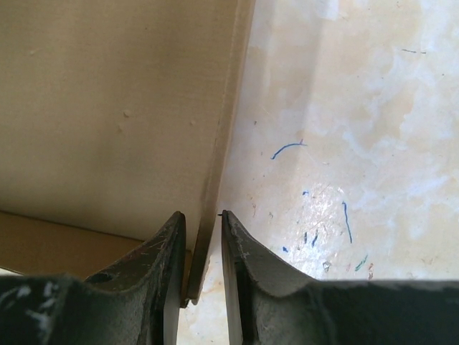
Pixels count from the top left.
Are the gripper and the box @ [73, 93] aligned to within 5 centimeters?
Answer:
no
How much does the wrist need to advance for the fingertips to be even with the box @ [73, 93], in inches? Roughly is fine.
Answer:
3
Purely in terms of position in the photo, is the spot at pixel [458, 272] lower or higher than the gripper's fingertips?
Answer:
lower
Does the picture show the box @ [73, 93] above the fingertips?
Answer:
yes
